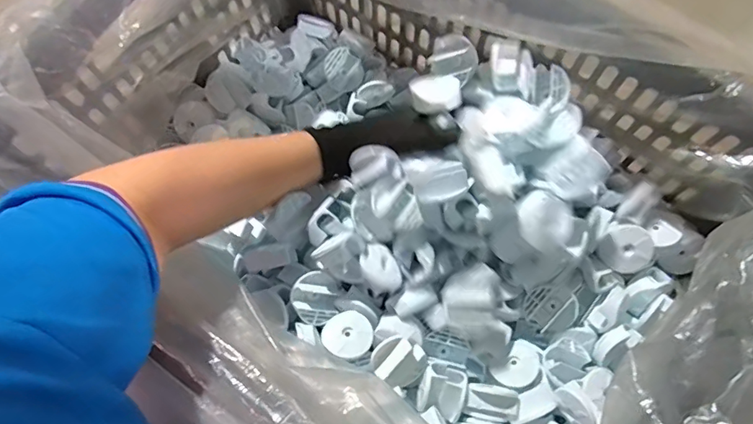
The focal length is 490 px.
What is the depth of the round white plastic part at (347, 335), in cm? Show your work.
Endpoints: (319, 335), (374, 335)
Physical size ≈ 5.0 cm
Size in pixels = 374 - 319 = 55 px
Distance from the camera = focal length · physical size / size in pixels = 490 · 5.0 / 55 = 44.5 cm
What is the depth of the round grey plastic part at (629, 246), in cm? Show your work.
Endpoints: (596, 249), (654, 249)
Physical size ≈ 5.7 cm
Size in pixels = 654 - 596 = 58 px
Distance from the camera = focal length · physical size / size in pixels = 490 · 5.7 / 58 = 48.2 cm
